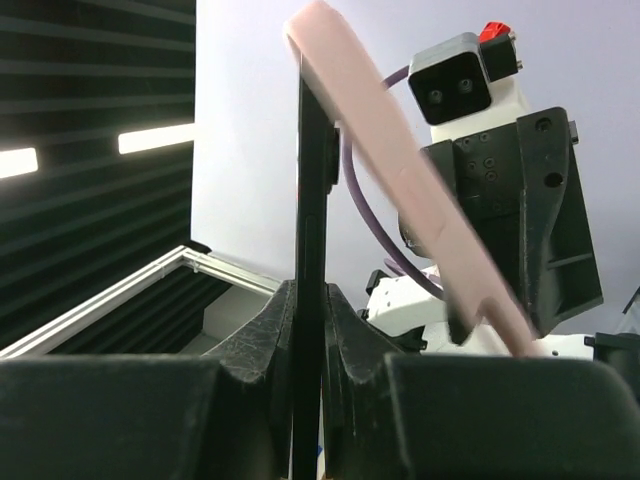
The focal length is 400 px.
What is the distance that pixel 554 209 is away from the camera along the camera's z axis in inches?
7.03

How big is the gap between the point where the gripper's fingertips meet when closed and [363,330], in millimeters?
57

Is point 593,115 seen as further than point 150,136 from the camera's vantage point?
No

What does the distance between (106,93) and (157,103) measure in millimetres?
452

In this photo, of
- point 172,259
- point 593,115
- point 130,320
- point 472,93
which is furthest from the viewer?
point 130,320

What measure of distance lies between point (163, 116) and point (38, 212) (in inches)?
42.06

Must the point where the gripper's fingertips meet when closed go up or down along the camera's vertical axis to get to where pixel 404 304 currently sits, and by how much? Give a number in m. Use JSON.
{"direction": "down", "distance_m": 0.057}

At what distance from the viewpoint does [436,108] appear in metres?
0.245

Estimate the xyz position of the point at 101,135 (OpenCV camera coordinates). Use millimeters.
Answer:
(-1282, -611, 2311)

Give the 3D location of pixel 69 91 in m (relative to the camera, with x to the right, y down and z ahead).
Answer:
(-1.281, -0.759, 2.006)

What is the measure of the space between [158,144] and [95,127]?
1.687 feet

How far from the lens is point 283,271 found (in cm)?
92.2

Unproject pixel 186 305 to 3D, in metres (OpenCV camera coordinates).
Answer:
(-1.256, 0.639, 3.755)

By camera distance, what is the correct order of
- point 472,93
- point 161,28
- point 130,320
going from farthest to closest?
point 130,320 > point 161,28 > point 472,93

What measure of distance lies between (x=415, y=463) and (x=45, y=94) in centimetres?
240.1

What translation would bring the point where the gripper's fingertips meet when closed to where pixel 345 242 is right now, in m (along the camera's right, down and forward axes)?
(0.061, -0.011, 0.683)

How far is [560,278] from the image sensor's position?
0.192m

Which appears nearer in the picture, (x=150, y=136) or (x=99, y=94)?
(x=99, y=94)

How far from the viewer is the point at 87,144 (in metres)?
2.234

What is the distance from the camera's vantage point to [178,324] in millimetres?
3748

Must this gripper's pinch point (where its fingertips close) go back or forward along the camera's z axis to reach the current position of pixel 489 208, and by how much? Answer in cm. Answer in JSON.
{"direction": "forward", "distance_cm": 5.8}

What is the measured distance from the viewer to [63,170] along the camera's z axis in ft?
7.035

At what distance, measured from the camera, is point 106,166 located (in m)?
2.430

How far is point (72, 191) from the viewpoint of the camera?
2254 millimetres

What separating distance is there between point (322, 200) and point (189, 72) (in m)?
3.145

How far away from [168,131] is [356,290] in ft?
7.876

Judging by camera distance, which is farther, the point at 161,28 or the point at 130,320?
the point at 130,320
